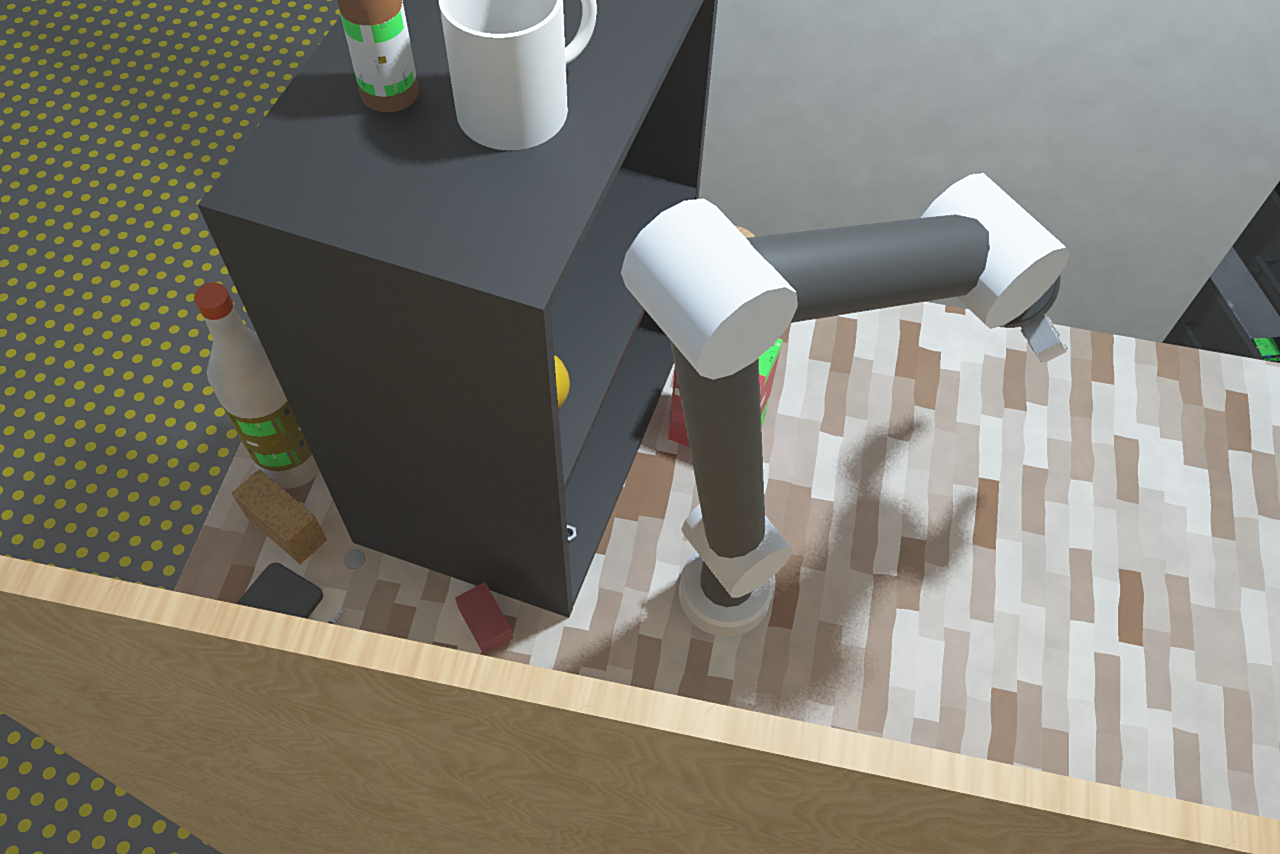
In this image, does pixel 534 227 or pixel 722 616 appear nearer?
pixel 534 227

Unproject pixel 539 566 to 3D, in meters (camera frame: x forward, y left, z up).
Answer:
(1.089, 0.098, -0.136)

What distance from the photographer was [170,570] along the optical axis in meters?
2.179

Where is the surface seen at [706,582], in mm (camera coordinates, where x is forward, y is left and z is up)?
(1135, -67, -158)

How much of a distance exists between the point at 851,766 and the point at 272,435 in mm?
768

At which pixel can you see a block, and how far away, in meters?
[484, 618], 1.149 meters

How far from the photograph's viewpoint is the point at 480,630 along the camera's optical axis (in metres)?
1.142

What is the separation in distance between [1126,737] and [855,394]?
18.50 inches

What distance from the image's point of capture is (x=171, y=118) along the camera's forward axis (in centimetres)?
280.6

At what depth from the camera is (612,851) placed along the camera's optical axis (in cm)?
92.0

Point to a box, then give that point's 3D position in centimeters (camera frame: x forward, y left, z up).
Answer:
(279, 516), at (116.9, 37.6, -9.3)

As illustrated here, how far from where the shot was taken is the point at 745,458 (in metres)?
0.850

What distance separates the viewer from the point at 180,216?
2.642m

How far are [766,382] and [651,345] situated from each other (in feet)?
0.731

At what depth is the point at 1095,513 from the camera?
1260 mm

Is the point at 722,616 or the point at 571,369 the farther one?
the point at 722,616

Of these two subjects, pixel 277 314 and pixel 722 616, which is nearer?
pixel 277 314

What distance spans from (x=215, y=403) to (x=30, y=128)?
3.296 ft

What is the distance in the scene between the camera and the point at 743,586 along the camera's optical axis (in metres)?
1.065
